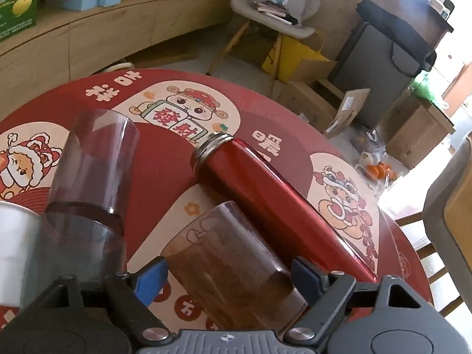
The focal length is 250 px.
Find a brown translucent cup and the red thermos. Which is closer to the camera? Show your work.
Brown translucent cup: pixel (228, 269), depth ≈ 12.7 cm
Red thermos: pixel (275, 209), depth ≈ 18.6 cm
Depths: 12.7 < 18.6
Answer: brown translucent cup
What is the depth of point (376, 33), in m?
0.940
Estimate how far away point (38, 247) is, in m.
0.113
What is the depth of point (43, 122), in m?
0.225
